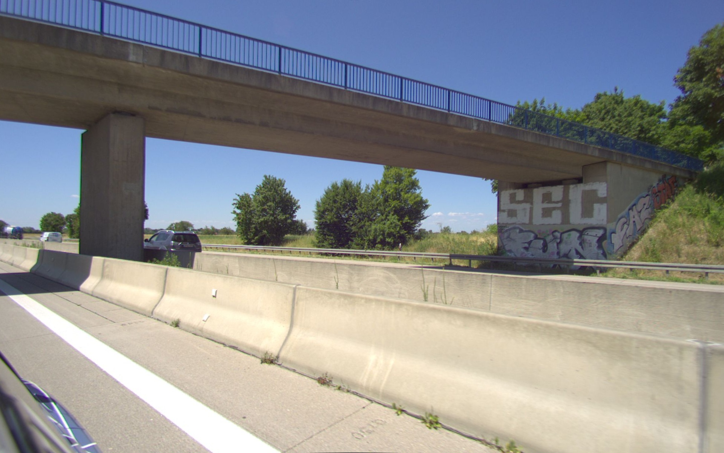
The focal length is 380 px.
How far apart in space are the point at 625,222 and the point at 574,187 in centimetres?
337

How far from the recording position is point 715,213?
67.3 feet

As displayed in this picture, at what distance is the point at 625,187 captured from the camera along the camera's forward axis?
21.9m

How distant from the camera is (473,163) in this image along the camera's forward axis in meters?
18.8

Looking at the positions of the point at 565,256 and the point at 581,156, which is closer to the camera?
the point at 581,156

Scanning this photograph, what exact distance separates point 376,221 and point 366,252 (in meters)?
7.45

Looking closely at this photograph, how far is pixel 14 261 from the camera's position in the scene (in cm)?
1696

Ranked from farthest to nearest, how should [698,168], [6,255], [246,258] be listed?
1. [698,168]
2. [6,255]
3. [246,258]

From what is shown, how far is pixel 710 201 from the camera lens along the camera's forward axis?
2187cm

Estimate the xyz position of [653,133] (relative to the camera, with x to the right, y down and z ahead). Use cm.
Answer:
(2569, -769, 3249)

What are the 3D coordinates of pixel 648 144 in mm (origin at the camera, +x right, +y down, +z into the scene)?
(17778, -4765, 22886)

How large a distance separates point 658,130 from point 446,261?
25921mm

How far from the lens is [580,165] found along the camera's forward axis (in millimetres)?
21743

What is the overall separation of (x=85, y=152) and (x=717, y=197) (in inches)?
1265

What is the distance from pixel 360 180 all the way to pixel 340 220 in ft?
13.3

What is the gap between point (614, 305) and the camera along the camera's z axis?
415cm

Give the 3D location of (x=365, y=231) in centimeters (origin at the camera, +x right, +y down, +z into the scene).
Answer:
(83, 53, 3328)

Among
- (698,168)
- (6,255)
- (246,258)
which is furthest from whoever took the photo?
(698,168)

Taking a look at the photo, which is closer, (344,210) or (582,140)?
(582,140)

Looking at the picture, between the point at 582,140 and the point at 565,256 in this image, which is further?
the point at 565,256

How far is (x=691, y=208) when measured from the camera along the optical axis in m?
21.9

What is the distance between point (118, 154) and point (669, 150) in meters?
30.0

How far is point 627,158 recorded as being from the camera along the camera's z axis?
21457 mm
